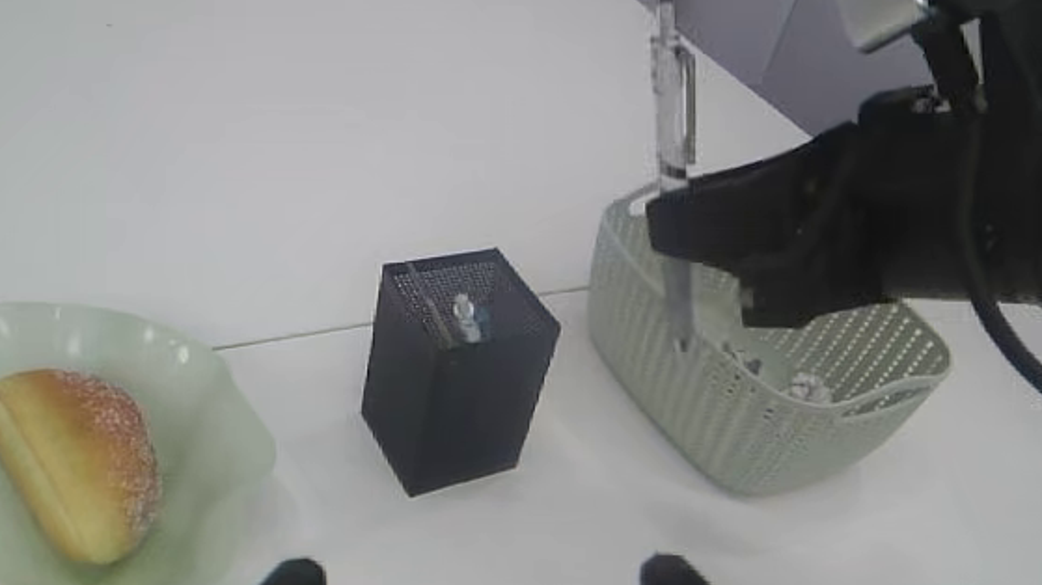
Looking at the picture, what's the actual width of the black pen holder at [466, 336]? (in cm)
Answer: About 9.5 cm
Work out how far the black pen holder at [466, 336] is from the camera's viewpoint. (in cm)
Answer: About 44.3 cm
